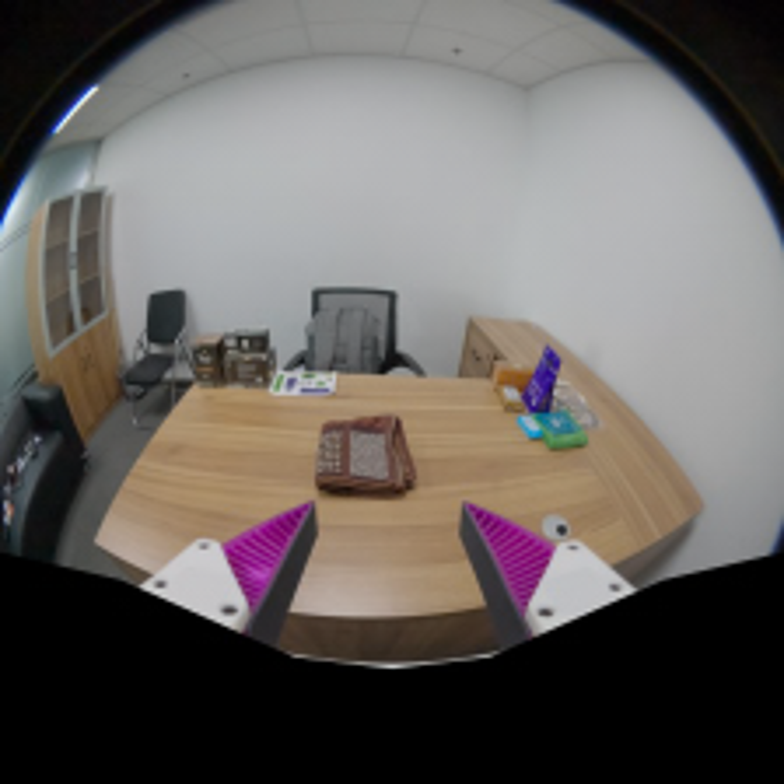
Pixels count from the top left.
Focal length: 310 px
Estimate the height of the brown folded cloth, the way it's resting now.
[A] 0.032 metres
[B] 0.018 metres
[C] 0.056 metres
[C]
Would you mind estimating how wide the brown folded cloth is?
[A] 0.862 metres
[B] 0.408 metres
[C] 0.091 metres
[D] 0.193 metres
[D]
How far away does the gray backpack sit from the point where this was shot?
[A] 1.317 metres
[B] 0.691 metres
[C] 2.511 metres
[A]
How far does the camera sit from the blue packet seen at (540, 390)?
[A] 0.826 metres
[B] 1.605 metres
[A]
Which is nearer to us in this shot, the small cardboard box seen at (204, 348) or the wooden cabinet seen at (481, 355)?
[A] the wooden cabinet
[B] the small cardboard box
[B]
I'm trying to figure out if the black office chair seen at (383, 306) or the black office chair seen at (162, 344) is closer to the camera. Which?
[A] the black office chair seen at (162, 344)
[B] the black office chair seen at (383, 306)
[B]
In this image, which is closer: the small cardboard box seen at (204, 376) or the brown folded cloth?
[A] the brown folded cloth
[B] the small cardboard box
[A]
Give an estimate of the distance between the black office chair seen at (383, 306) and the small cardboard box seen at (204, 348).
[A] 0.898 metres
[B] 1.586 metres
[A]
